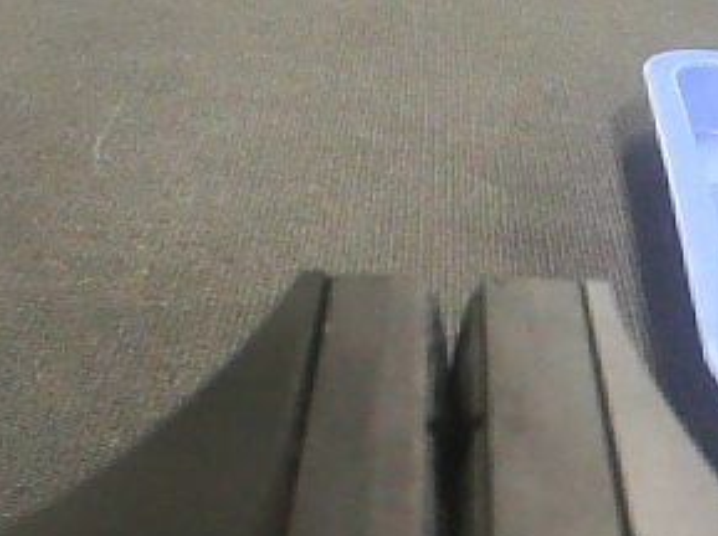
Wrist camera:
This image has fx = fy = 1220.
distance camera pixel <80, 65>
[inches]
I'd say 19.9 inches.
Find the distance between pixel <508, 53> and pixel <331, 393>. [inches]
It comes to 19.4 inches.
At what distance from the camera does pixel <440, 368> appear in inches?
That's 4.0 inches.
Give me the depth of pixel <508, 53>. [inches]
22.4 inches, roughly.
